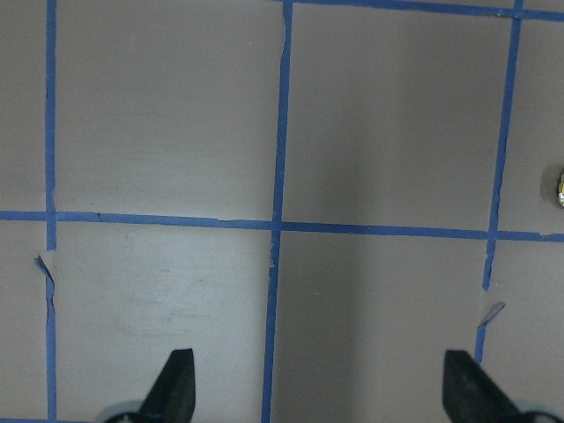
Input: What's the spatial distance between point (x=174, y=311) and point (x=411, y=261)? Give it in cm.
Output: 27.1 cm
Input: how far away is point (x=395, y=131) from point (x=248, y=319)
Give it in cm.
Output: 26.4 cm
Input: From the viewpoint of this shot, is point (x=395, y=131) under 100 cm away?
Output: yes
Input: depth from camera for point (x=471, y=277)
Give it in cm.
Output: 46.4 cm
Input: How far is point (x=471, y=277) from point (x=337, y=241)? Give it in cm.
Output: 15.9 cm
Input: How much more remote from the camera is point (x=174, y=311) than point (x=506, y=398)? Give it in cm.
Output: 34.2 cm
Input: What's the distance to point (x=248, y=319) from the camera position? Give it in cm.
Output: 45.9 cm
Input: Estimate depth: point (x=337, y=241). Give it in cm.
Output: 45.3 cm
